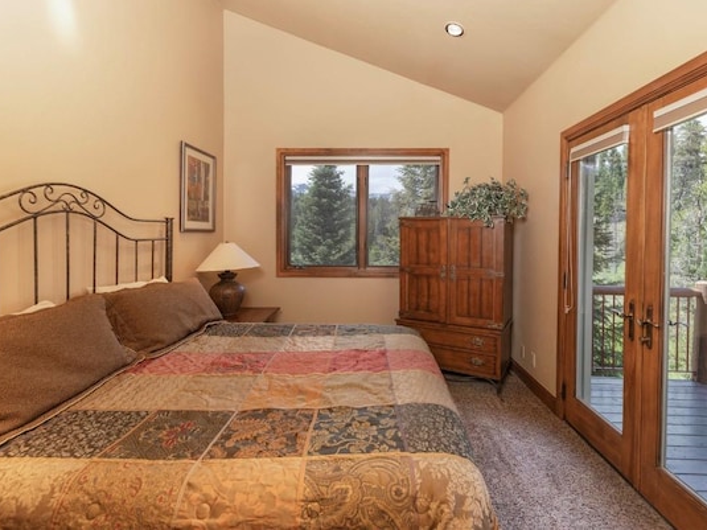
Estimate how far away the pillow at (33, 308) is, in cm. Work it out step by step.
Endpoints: (14, 313), (54, 302)
True size ≈ 19.1 cm
Size in the image = √((54 - 14)² + (313 - 302)²) = 41 px
Focal length ≈ 390 px
Depth = focal length × true size / size in the image = 390 × 19.1 / 41 = 181.7 cm
